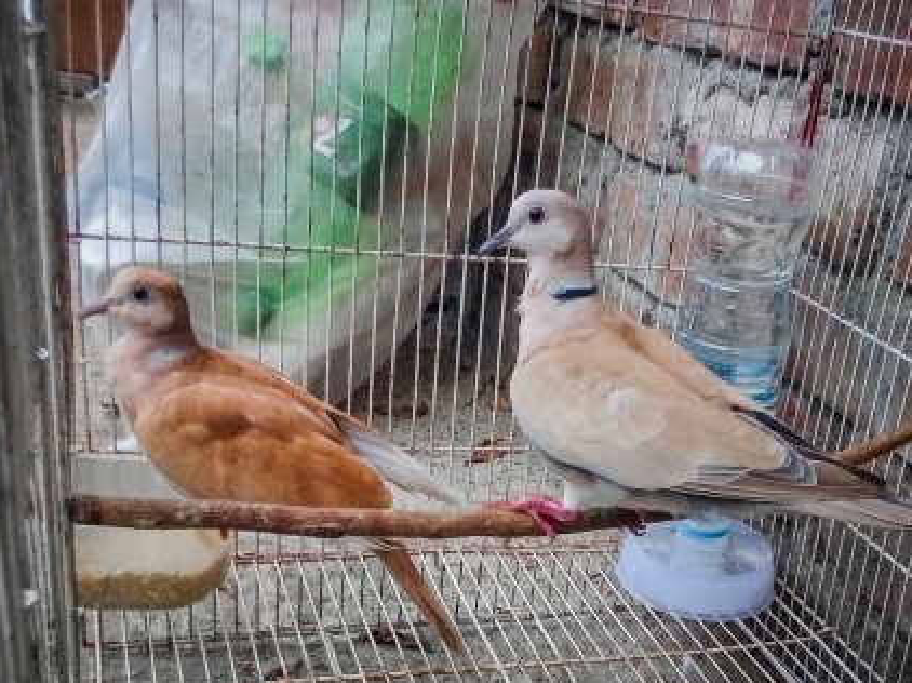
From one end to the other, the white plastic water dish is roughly nine centimetres.
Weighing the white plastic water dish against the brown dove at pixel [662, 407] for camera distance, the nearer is the brown dove.
